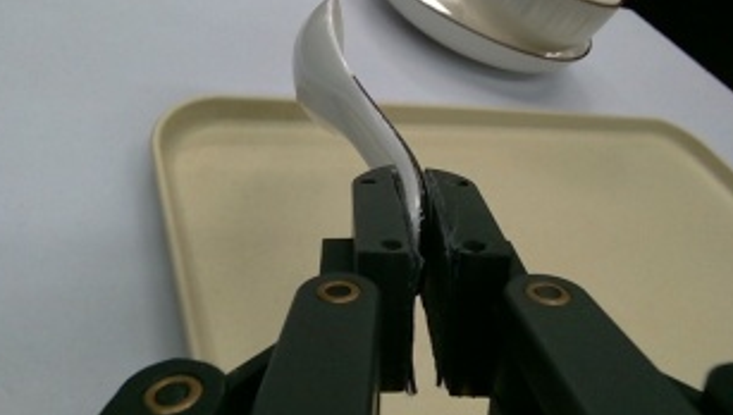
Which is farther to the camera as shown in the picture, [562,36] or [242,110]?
[562,36]

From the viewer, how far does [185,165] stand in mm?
197

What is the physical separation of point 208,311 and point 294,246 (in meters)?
0.040

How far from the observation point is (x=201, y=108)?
0.680ft

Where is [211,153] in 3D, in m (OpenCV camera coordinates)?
(-0.062, -0.021, 0.204)

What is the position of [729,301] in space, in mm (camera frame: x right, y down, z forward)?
(189, 49, 271)

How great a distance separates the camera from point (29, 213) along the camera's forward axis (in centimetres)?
16.7

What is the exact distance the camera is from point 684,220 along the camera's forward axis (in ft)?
1.025

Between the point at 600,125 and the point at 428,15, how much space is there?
0.442ft

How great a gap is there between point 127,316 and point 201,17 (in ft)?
0.604

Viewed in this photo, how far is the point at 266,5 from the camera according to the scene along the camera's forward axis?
1.026ft

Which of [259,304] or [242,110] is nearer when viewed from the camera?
[259,304]

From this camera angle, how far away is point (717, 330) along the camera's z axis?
9.90 inches

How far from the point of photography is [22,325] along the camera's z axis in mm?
144

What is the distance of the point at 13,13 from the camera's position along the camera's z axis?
0.744ft

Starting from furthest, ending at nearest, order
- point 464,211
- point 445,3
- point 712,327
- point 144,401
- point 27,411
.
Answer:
point 445,3 → point 712,327 → point 27,411 → point 464,211 → point 144,401

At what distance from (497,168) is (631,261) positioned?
81 mm

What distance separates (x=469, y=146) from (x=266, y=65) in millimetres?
115

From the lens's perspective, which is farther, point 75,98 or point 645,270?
point 645,270

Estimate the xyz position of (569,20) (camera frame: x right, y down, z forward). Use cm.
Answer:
(12.5, -11.6, 32.0)

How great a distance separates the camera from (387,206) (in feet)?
0.310

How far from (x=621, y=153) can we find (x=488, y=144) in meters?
0.116

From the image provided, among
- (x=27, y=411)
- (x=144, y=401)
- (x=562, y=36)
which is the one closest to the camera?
(x=144, y=401)
